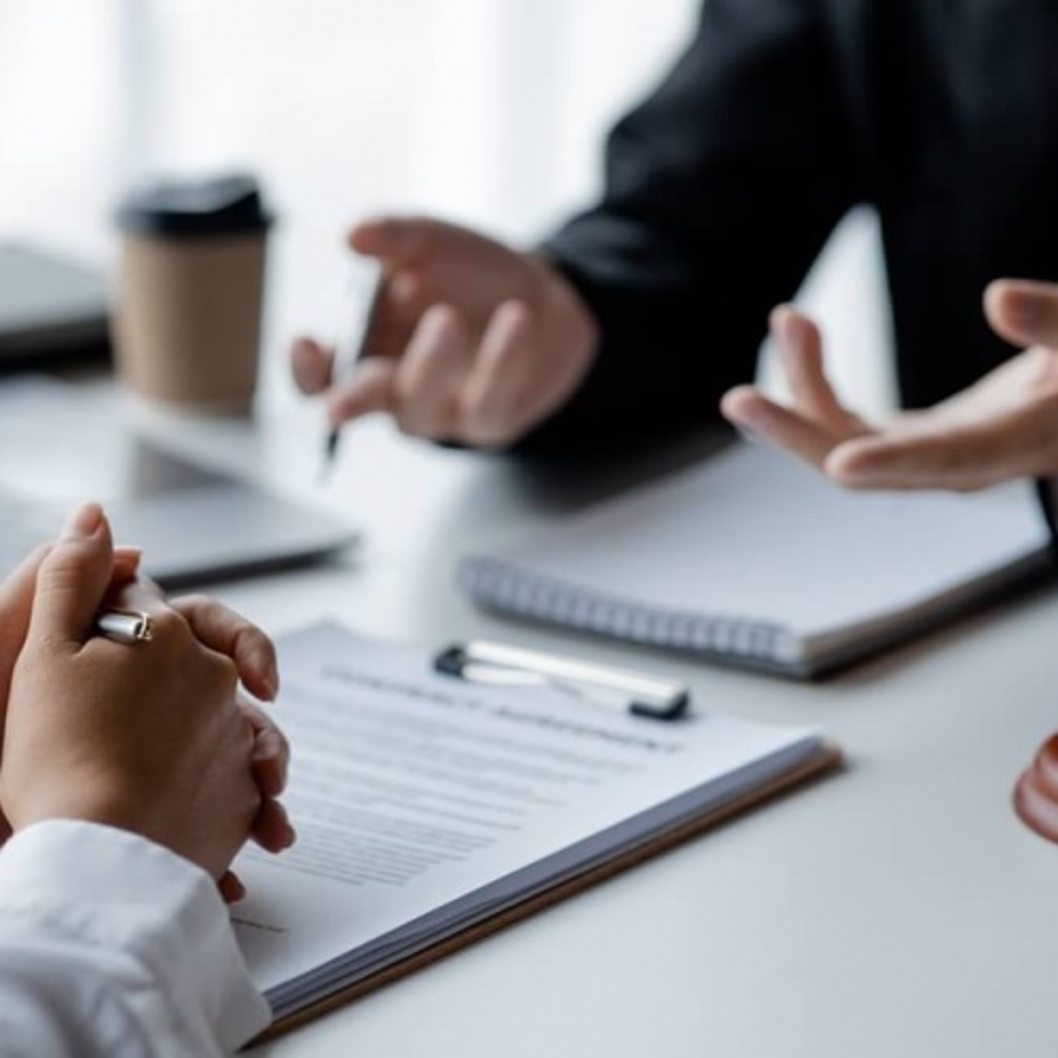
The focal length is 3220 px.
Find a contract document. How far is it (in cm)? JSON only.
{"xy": [466, 807], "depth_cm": 114.0}
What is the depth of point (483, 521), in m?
1.500
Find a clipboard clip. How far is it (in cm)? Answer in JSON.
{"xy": [566, 678], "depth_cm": 125.8}
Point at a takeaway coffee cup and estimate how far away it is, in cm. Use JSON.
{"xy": [191, 293], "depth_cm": 168.5}
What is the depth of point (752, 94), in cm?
175.9
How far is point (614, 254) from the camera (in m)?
1.700
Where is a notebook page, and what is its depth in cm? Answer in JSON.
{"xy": [781, 542], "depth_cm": 139.6}
